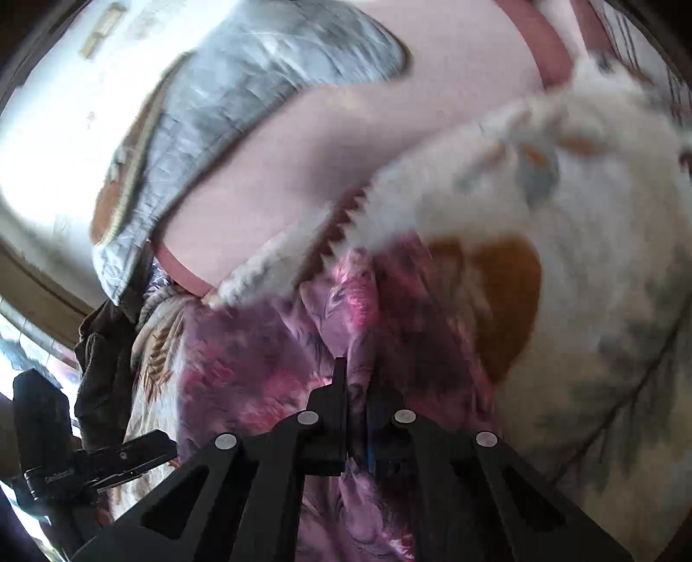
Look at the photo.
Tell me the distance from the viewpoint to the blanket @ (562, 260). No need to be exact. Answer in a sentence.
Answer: In this image, the depth of the blanket @ (562, 260) is roughly 111 mm.
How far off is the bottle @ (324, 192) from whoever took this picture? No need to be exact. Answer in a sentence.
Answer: I'd need a view that shows the bottle, and this one doesn't.
